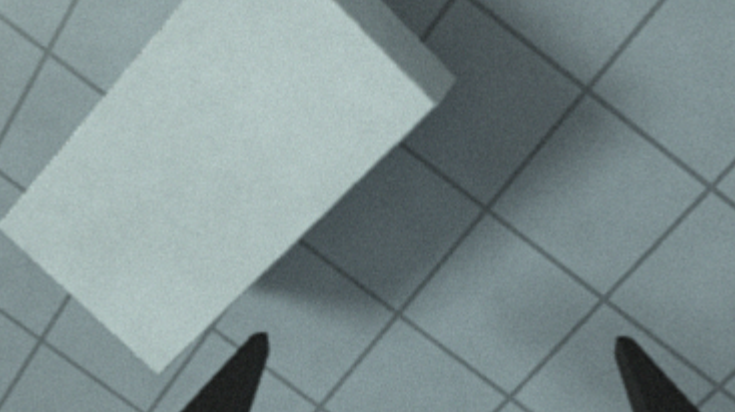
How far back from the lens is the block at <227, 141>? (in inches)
4.5 in.
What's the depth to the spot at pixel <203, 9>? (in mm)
109 mm.
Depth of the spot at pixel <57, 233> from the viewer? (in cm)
12.8 cm.
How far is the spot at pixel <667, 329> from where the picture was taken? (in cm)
15.1 cm.
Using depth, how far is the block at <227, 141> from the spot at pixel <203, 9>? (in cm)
2.3 cm.
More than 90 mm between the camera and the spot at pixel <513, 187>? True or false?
True.
